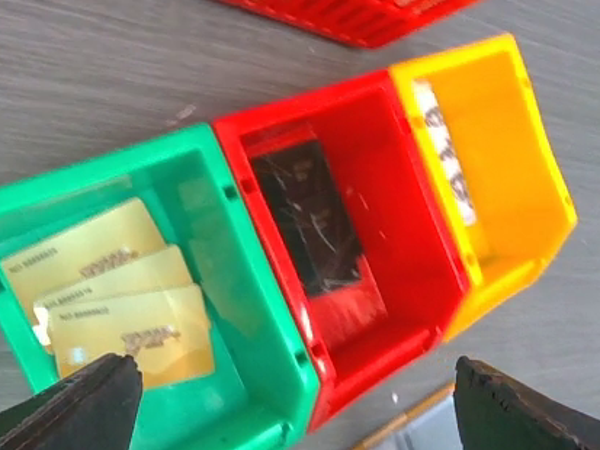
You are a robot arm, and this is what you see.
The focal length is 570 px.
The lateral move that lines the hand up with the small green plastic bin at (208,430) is 55 mm to the left.
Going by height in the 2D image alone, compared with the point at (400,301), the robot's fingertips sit lower.
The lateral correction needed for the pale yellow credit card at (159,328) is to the left.
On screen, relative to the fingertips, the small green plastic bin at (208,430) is lower.
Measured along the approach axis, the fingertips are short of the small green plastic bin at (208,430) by 74 mm.
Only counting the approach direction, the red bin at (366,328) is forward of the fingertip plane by 158 mm.
